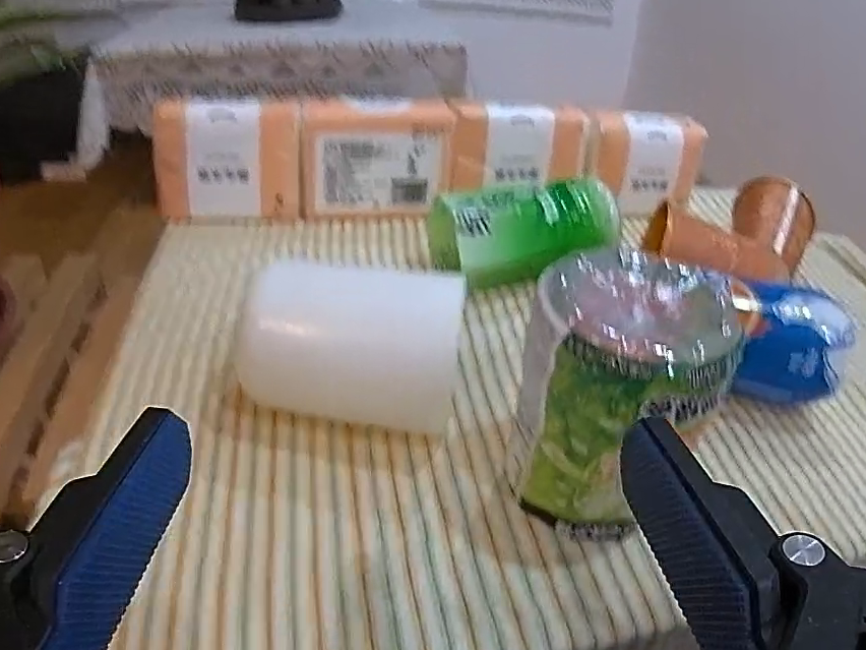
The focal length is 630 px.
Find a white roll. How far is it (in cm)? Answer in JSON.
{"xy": [332, 340], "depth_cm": 25.3}
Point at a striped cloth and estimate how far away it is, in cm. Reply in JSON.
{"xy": [344, 592], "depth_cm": 20.7}
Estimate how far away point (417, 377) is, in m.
0.25
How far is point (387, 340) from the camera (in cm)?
25.1
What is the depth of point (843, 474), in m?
0.26
